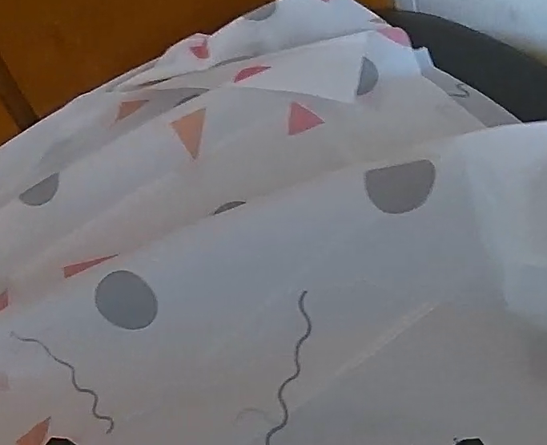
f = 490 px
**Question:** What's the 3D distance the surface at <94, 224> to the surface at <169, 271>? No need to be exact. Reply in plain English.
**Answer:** The direct distance between the surface at <94, 224> and the surface at <169, 271> works out to 10 cm.

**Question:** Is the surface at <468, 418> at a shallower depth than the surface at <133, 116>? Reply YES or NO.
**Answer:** YES.

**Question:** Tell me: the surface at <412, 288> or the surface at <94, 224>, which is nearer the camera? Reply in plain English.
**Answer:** In the comparison between the surface at <412, 288> and the surface at <94, 224>, the closer to the camera is the surface at <412, 288>.

